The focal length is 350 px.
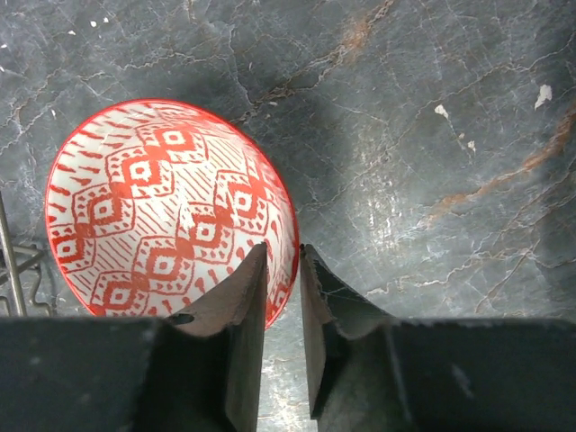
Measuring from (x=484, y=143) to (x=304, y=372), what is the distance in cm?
17.9

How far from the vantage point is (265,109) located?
0.19 meters

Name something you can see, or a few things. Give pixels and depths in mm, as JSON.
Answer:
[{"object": "small red-and-white ceramic bowl", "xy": [162, 206], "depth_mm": 170}]

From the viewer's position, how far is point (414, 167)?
7.34 inches

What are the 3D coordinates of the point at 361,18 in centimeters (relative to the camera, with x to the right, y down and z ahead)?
(3.5, -9.5, 16.7)

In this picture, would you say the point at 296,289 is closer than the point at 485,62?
No

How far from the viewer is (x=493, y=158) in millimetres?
181

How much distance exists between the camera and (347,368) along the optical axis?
1.96 inches

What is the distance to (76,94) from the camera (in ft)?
0.64

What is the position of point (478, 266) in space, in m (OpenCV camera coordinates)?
(0.109, 0.029, 0.200)

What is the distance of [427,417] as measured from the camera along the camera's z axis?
29 mm

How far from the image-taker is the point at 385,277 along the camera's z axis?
0.685 feet

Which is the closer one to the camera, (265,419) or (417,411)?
(417,411)

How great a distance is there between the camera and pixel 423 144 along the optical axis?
0.598ft

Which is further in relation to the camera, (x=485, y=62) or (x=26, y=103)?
(x=26, y=103)

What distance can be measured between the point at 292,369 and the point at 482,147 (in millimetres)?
180

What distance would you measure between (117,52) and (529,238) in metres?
0.24

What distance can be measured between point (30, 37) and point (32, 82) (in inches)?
0.90
